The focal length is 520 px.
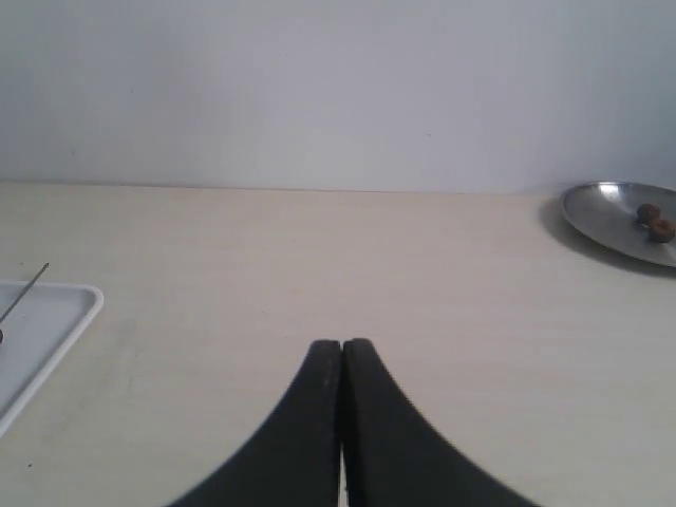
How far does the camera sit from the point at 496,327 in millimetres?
445

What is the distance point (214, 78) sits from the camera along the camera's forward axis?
0.620m

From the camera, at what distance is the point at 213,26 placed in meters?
0.586

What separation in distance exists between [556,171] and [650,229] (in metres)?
0.137

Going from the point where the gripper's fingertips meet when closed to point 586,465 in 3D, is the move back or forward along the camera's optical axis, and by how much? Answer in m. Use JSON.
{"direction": "forward", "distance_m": 0.210}

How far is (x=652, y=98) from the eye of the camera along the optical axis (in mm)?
611

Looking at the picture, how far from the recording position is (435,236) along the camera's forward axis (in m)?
0.585

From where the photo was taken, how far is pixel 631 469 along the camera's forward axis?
32.8 centimetres

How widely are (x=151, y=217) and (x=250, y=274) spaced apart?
174mm

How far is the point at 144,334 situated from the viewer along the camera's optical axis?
1.396 ft

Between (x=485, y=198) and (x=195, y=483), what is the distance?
0.496 metres

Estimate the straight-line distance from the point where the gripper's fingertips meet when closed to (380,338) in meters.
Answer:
0.315

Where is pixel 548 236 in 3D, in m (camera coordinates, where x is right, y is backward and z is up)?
(0.240, -0.592, -0.004)

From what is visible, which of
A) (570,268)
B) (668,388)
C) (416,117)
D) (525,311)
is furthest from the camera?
(416,117)

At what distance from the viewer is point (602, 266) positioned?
53.6cm

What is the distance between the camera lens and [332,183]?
691mm

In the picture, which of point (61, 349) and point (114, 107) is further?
point (114, 107)

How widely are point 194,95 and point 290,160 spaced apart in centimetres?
14.0

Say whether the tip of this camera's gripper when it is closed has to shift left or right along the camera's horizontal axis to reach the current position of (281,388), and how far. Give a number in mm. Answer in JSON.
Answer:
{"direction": "left", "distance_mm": 41}

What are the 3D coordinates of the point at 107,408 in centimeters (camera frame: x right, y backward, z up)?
(-15.6, -35.9, -12.0)

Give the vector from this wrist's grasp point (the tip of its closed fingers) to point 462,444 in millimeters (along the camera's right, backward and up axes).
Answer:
(80, -221, -104)

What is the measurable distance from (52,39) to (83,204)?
190mm

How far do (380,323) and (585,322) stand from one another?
0.178 meters

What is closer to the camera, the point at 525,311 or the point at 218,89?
the point at 525,311

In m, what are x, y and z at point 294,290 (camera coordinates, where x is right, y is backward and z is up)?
(-0.039, -0.486, -0.055)

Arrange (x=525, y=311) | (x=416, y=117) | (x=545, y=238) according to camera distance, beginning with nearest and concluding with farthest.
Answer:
1. (x=525, y=311)
2. (x=545, y=238)
3. (x=416, y=117)

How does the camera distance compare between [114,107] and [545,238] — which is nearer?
[545,238]
